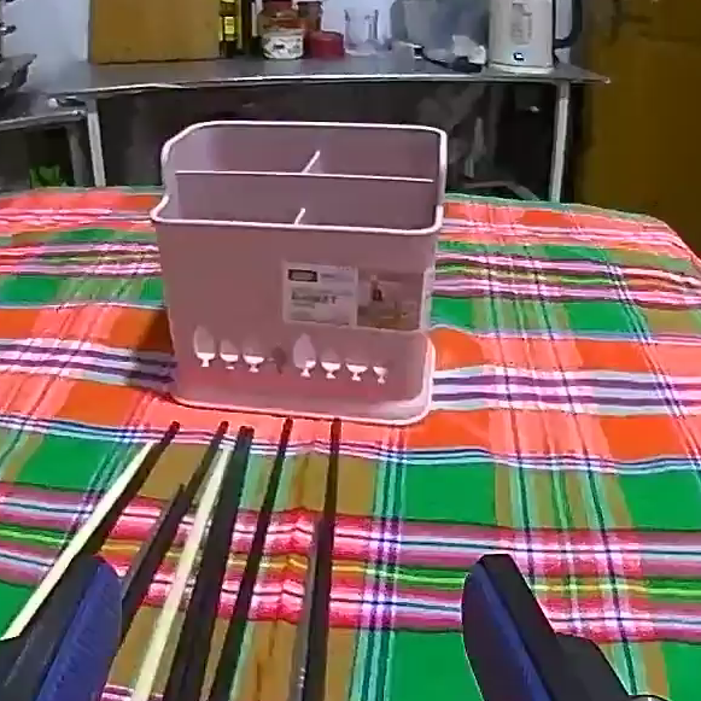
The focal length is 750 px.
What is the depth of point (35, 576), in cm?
30.9
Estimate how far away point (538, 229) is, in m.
0.63
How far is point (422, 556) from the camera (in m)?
0.31
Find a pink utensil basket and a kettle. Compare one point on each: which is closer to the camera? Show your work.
Pink utensil basket: pixel (293, 237), depth ≈ 35.5 cm
Kettle: pixel (521, 40), depth ≈ 139.0 cm
Depths: 35.5 < 139.0
Closer: pink utensil basket
